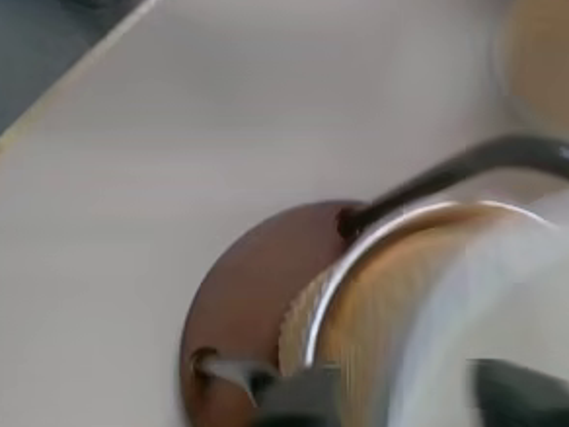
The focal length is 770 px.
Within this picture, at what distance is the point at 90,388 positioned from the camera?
226 mm

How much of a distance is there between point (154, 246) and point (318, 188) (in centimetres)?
5.5

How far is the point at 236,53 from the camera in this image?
0.255 m

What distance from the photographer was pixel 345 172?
0.255 m

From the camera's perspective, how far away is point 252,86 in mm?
254

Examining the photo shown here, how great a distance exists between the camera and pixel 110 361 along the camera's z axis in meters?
0.228

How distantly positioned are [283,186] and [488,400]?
171mm

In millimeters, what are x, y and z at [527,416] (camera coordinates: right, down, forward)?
(25, 21, 75)

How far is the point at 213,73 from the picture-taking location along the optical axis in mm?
253

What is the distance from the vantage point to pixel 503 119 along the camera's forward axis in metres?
0.271

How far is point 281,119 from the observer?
254 millimetres

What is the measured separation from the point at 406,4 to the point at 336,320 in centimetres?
15.7

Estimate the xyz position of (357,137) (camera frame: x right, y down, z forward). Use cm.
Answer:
(2.4, -2.5, 25.8)

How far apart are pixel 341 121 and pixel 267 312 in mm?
69

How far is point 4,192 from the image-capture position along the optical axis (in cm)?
23.2

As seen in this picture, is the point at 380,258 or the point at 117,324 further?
the point at 117,324

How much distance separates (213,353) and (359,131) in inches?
3.44

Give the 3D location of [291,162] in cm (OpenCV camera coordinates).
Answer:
(0.2, -1.6, 25.1)

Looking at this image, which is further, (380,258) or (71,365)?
(71,365)

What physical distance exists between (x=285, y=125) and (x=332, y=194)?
0.087ft
